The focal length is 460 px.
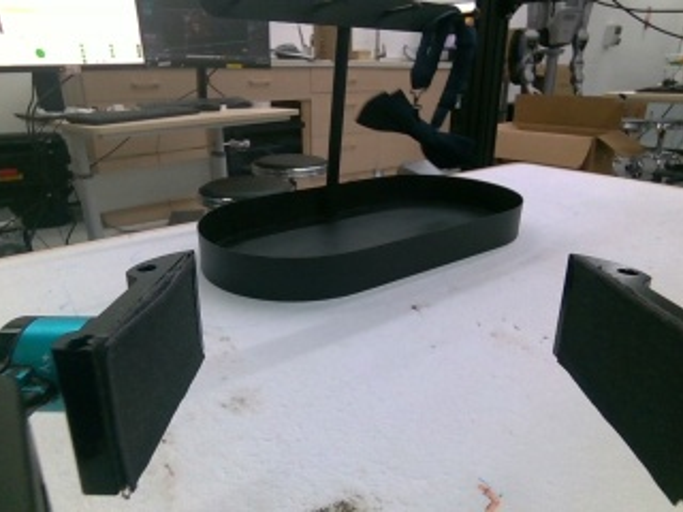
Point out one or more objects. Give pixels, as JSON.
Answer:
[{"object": "black oval tray", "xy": [361, 242]}]

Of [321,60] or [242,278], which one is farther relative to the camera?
[321,60]

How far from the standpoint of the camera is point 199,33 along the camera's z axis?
1788mm

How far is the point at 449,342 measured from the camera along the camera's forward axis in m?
0.268

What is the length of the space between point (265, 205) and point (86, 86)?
5.901 ft

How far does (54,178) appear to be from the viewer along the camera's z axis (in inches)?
87.89

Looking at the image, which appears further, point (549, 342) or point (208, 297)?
point (208, 297)

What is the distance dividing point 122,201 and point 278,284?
1745mm

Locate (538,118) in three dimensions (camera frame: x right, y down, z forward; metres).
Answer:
(0.767, -0.536, 1.810)

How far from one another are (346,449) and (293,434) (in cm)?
2.3

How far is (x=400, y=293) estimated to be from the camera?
332mm

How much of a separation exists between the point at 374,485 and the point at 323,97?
255.3 centimetres

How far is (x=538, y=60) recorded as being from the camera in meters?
2.539

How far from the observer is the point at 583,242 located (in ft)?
1.517

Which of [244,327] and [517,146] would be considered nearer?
[244,327]

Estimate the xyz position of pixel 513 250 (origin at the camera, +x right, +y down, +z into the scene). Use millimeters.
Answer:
(158, -5, 429)

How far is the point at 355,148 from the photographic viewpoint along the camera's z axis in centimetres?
269.5

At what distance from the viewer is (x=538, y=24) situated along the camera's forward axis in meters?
2.512
